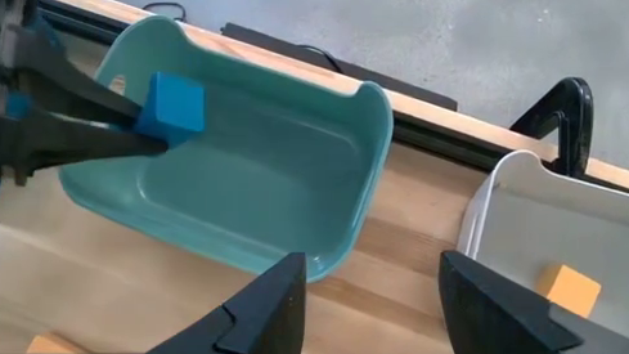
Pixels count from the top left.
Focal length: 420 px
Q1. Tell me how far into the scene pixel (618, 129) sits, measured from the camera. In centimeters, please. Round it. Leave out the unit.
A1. 123

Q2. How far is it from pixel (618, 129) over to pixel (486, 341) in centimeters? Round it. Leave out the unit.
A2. 147

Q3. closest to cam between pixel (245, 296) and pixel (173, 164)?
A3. pixel (245, 296)

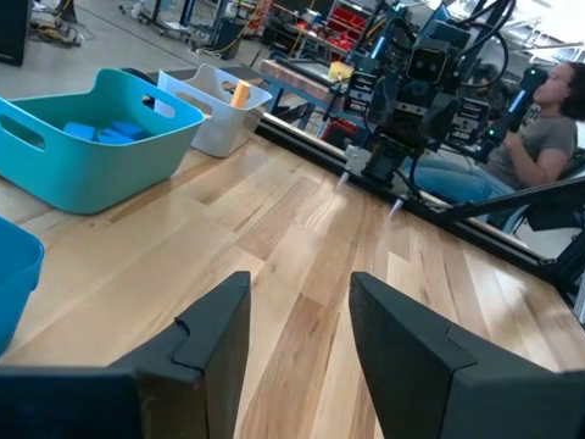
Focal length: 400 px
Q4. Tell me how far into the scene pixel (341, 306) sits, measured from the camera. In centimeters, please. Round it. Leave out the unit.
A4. 39

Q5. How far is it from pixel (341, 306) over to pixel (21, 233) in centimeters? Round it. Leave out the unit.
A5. 28

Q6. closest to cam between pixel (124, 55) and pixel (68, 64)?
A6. pixel (68, 64)

